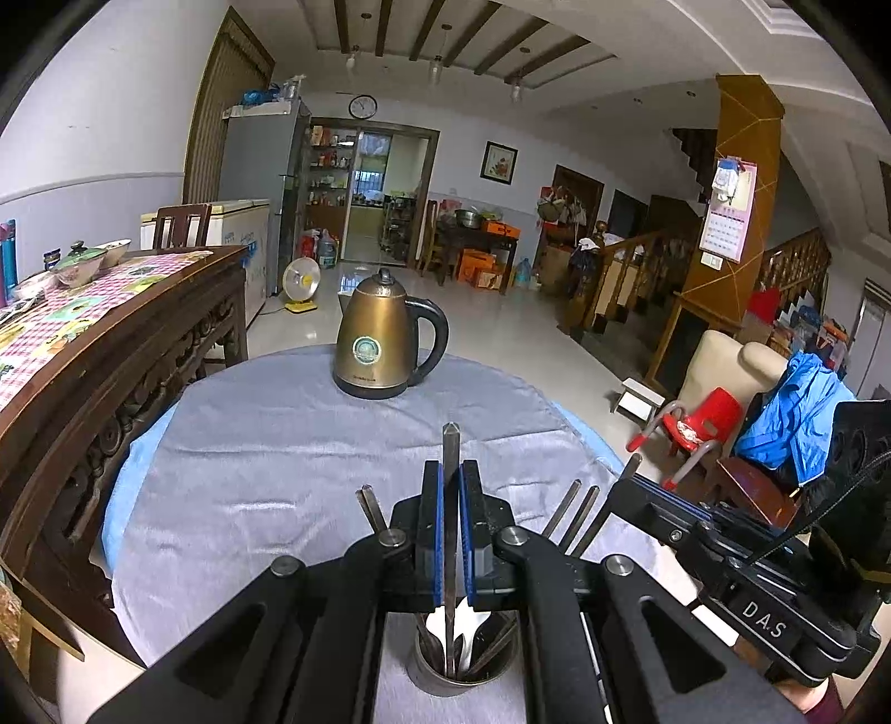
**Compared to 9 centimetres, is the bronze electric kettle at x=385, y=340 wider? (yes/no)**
yes

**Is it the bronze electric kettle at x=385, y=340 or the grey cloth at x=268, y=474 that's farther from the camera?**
the bronze electric kettle

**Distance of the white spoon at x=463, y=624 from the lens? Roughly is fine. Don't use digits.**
twenty-two centimetres

